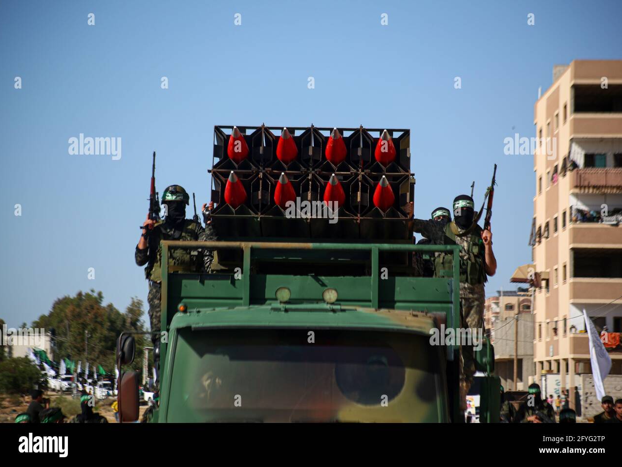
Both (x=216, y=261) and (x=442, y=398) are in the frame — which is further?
(x=216, y=261)

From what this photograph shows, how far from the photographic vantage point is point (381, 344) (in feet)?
20.2

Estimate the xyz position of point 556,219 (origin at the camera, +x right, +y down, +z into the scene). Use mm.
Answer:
(16178, -901, 55361)

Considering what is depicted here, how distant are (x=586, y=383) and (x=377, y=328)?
44.2m

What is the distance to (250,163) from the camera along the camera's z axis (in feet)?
29.6

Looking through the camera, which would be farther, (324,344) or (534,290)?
(534,290)

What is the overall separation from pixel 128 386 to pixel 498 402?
3.08 meters

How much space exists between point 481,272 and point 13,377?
3075cm

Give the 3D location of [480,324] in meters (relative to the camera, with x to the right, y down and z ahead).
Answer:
(1.84, 1.00, 9.16)

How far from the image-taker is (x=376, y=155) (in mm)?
8890

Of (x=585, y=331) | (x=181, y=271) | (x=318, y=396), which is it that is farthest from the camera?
(x=585, y=331)

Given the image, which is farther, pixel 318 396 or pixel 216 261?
pixel 216 261

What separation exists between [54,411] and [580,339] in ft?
145

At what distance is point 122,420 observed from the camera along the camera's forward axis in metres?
6.28

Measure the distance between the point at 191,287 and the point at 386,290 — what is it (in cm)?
163

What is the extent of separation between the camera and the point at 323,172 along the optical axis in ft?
29.3

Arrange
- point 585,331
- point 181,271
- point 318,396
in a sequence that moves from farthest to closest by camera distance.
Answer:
point 585,331, point 181,271, point 318,396

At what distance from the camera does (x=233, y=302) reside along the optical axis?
7.00 metres

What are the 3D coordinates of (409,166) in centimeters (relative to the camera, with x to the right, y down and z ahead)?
(103, -70, 884)

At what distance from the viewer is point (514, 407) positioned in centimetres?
1257

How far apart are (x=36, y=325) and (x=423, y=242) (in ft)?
146

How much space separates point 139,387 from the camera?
21.2ft

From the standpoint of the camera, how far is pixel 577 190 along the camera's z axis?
52079 millimetres
